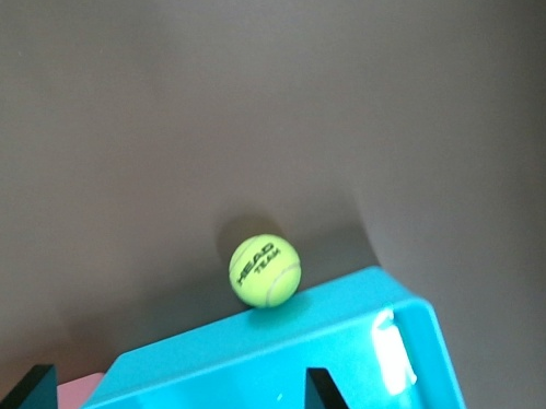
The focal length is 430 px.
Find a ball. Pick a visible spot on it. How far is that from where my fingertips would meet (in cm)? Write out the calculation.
Where the fingertips would meet: pixel (184, 376), depth ~ 16.4 cm
Ball: pixel (265, 270), depth ~ 37.5 cm
Ahead = object depth - fingertip depth = 37.5 - 16.4 = 21.1 cm
Right of the fingertips ~ 5.7 cm
Down from the fingertips ~ -1.7 cm
Distance = sqrt(ahead**2 + right**2 + down**2) = sqrt(21.1**2 + 5.7**2 + (-1.7)**2) = 21.9 cm
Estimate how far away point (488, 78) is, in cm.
37.6
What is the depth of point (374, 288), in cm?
36.3
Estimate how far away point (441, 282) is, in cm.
43.0
